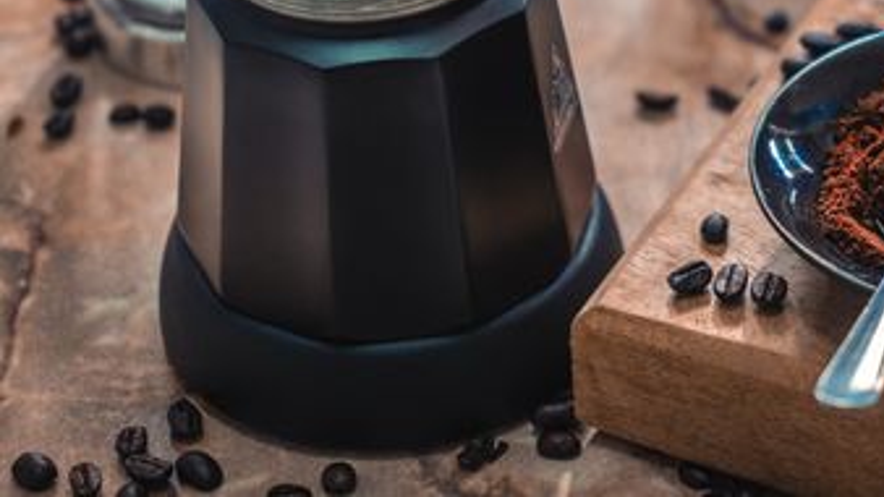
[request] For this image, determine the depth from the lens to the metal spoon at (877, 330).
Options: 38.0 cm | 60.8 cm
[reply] 60.8 cm
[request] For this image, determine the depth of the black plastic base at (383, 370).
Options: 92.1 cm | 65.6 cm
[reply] 65.6 cm
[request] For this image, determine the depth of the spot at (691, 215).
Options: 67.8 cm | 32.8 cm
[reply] 67.8 cm
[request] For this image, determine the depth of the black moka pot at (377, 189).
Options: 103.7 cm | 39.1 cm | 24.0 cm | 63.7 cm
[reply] 63.7 cm
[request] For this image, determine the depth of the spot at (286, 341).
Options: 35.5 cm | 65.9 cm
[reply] 65.9 cm
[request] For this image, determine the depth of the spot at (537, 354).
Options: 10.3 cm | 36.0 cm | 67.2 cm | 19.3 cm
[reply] 67.2 cm
